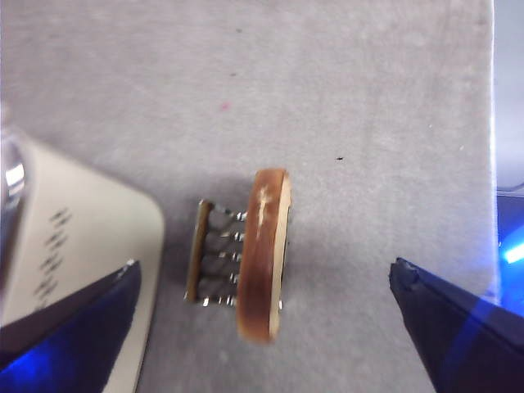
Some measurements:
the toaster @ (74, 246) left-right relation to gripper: left
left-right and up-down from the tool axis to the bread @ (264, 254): left by 0.2 cm, down by 2.6 cm
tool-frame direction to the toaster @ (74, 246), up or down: down
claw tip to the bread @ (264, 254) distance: 6.6 cm
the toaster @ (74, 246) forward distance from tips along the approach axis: 9.5 cm
